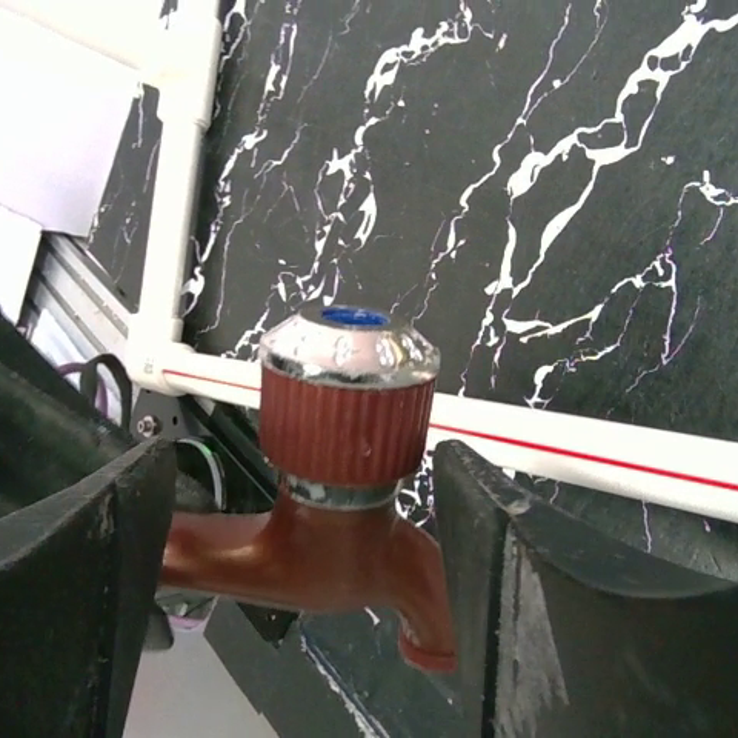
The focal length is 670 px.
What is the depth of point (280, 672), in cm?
36.5
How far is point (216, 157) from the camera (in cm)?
43.4
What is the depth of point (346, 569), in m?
0.145
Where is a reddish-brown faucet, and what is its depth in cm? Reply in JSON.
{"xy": [328, 554], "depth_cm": 14.3}
